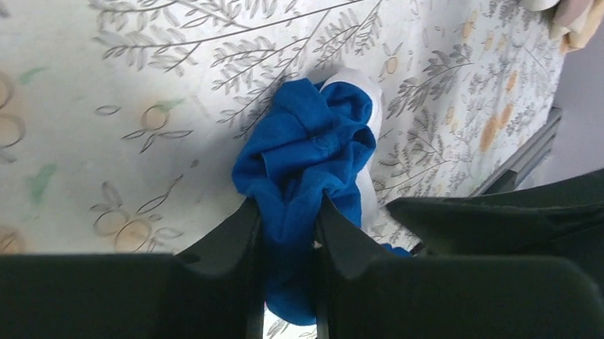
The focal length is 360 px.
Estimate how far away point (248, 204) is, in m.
0.116
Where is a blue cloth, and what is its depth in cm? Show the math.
Position in the image: (310, 146)
Opposite edges: (274, 313), (317, 88)
Size in pixels = √((317 - 274)² + (313 - 88)²) = 229 px
Real size ≈ 8.3 cm
Distance = focal length · real size / size in pixels = 360 · 8.3 / 229 = 13.0 cm
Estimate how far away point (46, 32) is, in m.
0.087
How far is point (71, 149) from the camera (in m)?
0.099
